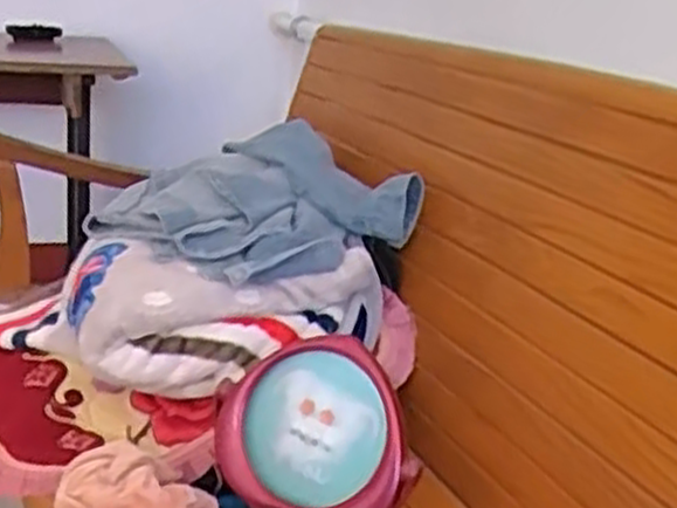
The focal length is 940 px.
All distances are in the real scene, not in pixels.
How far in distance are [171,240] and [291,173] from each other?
184mm

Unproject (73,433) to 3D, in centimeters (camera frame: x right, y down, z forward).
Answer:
(-31.1, 21.0, 109.8)

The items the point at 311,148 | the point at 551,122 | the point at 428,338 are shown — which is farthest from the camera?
the point at 311,148

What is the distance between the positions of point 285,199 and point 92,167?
0.560 metres

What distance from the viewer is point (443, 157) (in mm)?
1227

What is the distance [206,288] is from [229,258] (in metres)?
0.050

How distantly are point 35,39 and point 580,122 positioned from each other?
5.176 ft

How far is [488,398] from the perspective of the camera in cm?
105.3

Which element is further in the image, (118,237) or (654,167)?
(118,237)

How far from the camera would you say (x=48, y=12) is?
83.52 inches

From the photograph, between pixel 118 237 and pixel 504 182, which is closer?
pixel 504 182

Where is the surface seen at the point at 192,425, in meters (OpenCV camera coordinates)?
(-0.172, 0.201, 1.100)

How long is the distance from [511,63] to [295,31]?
1.145 m

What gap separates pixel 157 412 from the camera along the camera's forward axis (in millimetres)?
1138

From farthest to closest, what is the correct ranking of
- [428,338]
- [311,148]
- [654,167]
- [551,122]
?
[311,148]
[428,338]
[551,122]
[654,167]

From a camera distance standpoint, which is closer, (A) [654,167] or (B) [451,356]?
(A) [654,167]

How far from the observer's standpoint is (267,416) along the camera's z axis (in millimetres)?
951

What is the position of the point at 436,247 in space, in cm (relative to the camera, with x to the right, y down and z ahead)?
(12.4, -0.8, 118.3)

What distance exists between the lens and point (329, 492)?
3.011 feet

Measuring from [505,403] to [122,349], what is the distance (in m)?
0.436

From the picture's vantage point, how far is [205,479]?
3.438 ft

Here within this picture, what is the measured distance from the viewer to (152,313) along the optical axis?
1083 millimetres

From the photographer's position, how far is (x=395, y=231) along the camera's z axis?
1192 mm
